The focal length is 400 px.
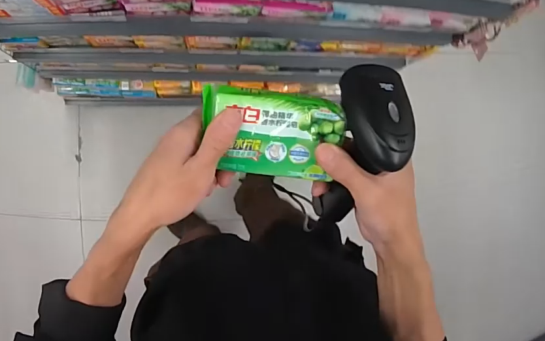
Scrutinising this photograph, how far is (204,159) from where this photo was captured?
31.5 centimetres

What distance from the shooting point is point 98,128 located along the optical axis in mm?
1385

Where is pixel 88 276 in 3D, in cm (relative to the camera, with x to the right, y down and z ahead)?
(-16.1, 10.4, 33.3)

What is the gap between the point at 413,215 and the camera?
13.75 inches

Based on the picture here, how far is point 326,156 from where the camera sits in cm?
33.3

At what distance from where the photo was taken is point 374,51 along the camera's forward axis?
0.90m

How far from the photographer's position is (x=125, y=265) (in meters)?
0.34

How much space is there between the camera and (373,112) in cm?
32.2

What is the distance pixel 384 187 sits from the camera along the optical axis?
33.9 centimetres

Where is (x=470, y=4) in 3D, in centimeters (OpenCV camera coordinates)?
(35.4, -26.0, 59.1)

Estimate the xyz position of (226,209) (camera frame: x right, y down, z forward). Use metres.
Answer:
(-0.156, 0.138, 1.402)

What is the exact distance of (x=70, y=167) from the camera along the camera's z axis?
1.38 metres
